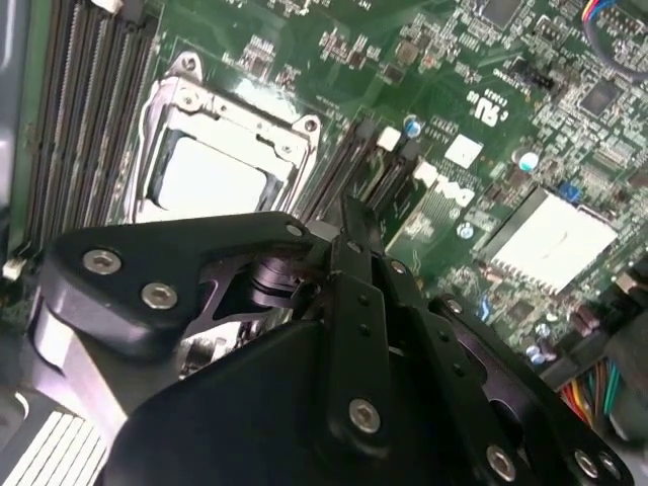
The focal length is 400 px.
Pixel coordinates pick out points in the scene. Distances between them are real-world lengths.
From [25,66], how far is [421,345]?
0.192 metres

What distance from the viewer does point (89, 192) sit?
0.197m

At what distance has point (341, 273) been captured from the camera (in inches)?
4.02

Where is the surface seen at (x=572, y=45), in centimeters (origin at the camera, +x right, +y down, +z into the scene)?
(9.9, -7.8, 15.7)

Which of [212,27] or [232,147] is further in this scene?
[232,147]

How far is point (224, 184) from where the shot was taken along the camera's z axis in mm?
186

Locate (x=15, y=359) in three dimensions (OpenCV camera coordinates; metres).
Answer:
(-0.189, 0.073, 0.244)

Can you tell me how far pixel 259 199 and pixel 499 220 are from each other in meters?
0.119

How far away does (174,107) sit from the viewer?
17.0 cm

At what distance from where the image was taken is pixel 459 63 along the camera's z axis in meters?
0.162

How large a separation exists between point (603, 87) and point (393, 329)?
0.143 metres

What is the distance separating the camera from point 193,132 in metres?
0.174

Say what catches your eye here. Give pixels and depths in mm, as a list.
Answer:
- pale finned heatsink [552, 238]: 192 mm

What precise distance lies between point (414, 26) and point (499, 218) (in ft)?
0.325

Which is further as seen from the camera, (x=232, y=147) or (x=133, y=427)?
(x=232, y=147)

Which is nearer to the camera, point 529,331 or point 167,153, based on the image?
point 167,153

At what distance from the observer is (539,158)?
0.592 feet

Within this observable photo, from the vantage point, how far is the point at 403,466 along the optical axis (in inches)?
2.51
